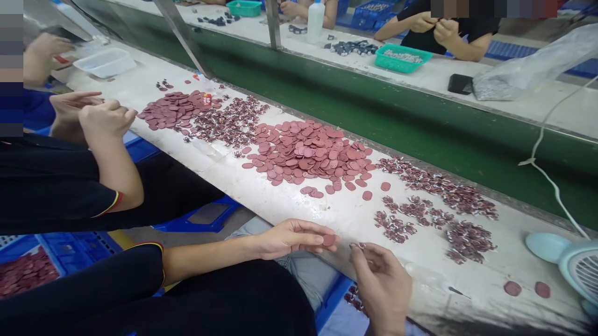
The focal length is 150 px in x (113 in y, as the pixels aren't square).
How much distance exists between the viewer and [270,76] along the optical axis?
0.637 m

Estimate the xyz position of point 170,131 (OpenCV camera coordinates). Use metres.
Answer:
(-0.436, -0.185, 0.513)

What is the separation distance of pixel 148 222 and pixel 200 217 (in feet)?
1.831

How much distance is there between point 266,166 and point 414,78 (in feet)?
2.561

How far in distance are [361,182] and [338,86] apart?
54.5 centimetres

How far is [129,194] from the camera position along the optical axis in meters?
0.403

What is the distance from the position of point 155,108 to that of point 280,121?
47.4 cm

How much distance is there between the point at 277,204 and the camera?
1.261ft

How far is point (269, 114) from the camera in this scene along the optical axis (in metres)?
0.524

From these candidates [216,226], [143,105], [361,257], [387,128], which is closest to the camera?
[361,257]

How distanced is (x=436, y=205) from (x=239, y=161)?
0.559m

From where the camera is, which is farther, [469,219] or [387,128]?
[387,128]

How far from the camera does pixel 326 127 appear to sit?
0.485m

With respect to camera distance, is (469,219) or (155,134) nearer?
(469,219)

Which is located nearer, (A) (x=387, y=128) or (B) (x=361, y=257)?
(B) (x=361, y=257)

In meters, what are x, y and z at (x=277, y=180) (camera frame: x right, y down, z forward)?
(-0.048, 0.034, 0.411)

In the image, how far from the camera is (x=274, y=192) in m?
0.399

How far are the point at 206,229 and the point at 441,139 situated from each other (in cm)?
130.2

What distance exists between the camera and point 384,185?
1.319 feet

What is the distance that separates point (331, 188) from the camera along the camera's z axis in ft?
1.302

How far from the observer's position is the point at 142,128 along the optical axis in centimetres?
52.3

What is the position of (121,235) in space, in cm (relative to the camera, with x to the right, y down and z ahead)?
(-148.4, 72.3, 124.8)

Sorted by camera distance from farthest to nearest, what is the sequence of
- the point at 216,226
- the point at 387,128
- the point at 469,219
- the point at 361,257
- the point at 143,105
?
the point at 216,226, the point at 143,105, the point at 387,128, the point at 469,219, the point at 361,257
